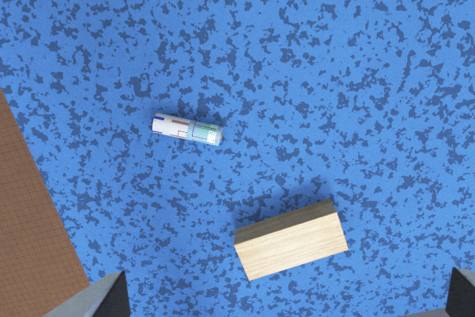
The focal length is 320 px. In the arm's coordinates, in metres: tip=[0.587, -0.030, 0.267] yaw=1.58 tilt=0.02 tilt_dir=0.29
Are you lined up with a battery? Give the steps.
Battery: at (186, 128)
Spot straight below the gripper: (265, 131)
Gap right in the picture: about -0.082 m
Gap up in the picture: about 0.009 m
Picture right, in the arm's axes = (cos(yaw), sin(yaw)) = (cos(1.58), sin(1.58)) = (-0.009, 1.000)
Picture up, in the arm's axes = (-sin(yaw), cos(yaw)) = (-1.000, -0.009)
Move = gap right * picture right + gap up * picture up = -0.082 * (-0.009, 1.000) + 0.009 * (-1.000, -0.009) = (-0.008, -0.082) m
Goal = tip + move = (0.587, -0.030) + (-0.008, -0.082) = (0.579, -0.112) m
Distance to move = sqrt((-0.008)^2 + (-0.082)^2) = 0.082 m
Lined up (within 0.02 m)? 0.082 >= 0.02, so no
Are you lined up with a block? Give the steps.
Block: at (289, 240)
Spot straight below the gripper: (265, 131)
Gap right in the picture: about 0.025 m
Gap up in the picture: about -0.113 m
Picture right, in the arm's axes = (cos(yaw), sin(yaw)) = (cos(1.58), sin(1.58)) = (-0.009, 1.000)
Picture up, in the arm's axes = (-sin(yaw), cos(yaw)) = (-1.000, -0.009)
Move = gap right * picture right + gap up * picture up = 0.025 * (-0.009, 1.000) + (-0.113) * (-1.000, -0.009) = (0.113, 0.026) m
Goal = tip + move = (0.587, -0.030) + (0.113, 0.026) = (0.700, -0.004) m
Distance to move = sqrt(0.113^2 + 0.026^2) = 0.116 m
Lined up (within 0.02 m)? 0.116 >= 0.02, so no
